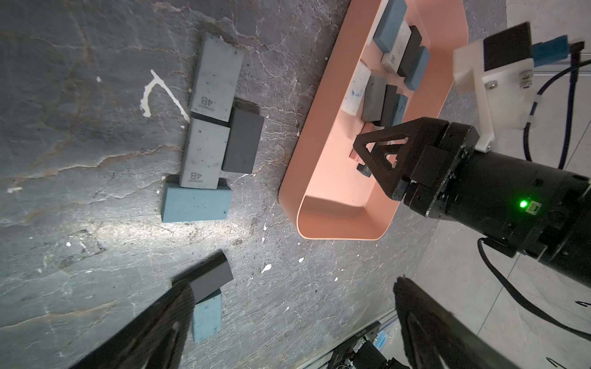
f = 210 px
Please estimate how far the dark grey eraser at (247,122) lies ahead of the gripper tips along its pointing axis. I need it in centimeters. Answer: 9 centimetres
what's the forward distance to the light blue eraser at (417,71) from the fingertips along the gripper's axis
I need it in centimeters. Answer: 23 centimetres
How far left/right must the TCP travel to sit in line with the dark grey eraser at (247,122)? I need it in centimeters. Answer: left 3 centimetres
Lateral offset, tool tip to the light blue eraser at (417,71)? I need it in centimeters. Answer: right 16 centimetres
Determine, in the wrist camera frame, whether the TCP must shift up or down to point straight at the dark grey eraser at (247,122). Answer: up
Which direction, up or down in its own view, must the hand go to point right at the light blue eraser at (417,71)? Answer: up
